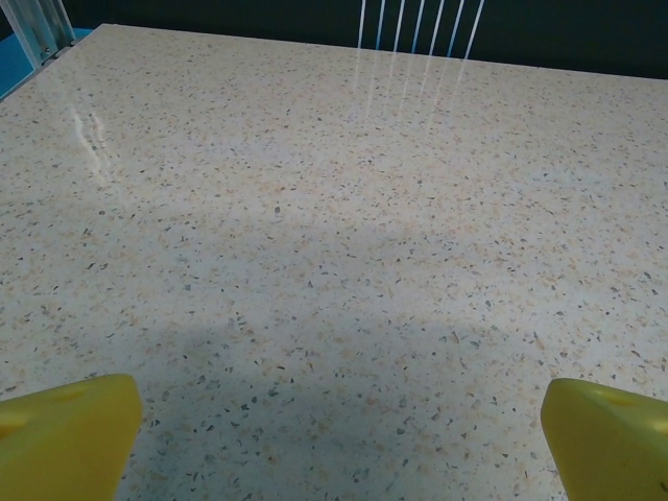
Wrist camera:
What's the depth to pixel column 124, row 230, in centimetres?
Roughly 21.9 cm.
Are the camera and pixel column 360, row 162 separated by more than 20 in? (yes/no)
No.
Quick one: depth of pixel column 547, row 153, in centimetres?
Roughly 29.7 cm.
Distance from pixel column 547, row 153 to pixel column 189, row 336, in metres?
Roughly 0.273 m.
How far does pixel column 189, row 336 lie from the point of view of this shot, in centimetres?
Roughly 18.0 cm.
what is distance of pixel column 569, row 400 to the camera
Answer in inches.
Roughly 3.2 in.
